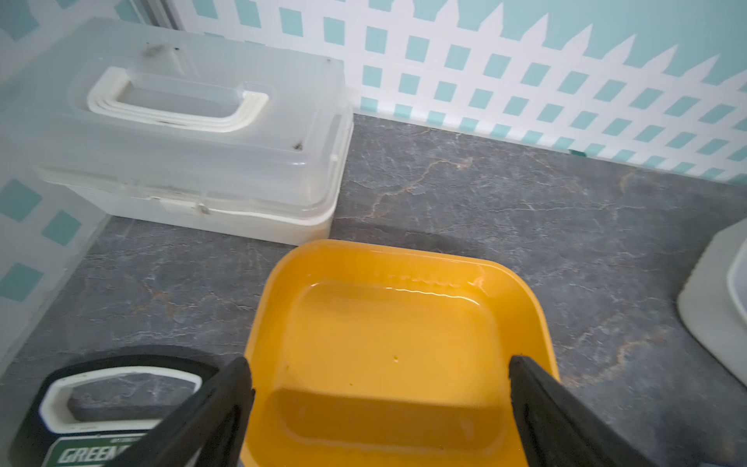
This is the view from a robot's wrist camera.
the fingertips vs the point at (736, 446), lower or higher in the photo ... Higher.
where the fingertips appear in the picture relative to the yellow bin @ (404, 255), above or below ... Below.
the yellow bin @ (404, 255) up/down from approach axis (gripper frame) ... 1.9 in down.
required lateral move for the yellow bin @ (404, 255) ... Right.
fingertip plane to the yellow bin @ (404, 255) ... 5.9 in.
